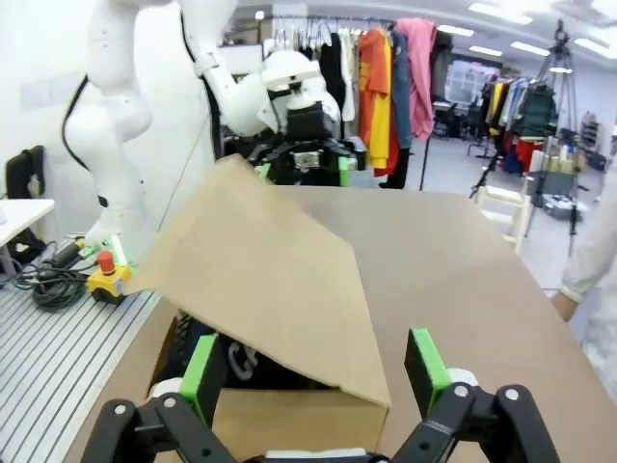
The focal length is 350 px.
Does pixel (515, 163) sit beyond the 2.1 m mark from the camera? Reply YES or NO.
YES.
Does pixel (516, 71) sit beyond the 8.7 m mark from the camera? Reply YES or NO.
NO.
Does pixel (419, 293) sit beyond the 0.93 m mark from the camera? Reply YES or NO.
NO.
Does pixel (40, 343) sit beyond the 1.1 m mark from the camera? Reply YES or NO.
NO.
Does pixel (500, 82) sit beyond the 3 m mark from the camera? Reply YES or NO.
YES.
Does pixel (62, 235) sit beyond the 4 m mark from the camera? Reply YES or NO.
NO.
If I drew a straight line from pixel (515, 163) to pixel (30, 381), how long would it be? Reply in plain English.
The actual distance between pixel (515, 163) and pixel (30, 381) is close to 4.37 m.
